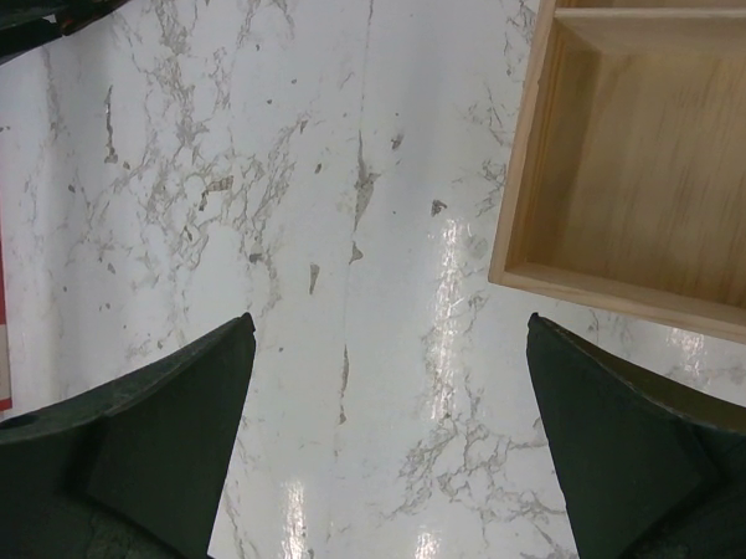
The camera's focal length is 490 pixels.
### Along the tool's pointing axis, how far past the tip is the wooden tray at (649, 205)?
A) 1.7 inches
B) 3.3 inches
B

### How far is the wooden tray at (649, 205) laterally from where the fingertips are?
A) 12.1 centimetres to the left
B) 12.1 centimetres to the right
B

